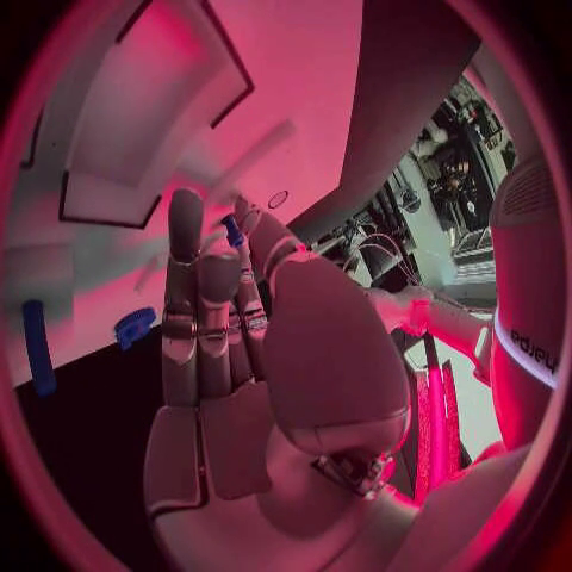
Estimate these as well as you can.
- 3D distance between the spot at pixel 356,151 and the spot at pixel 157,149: 191 millimeters.
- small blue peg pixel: 232,230
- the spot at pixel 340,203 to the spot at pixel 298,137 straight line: 263 millimeters.
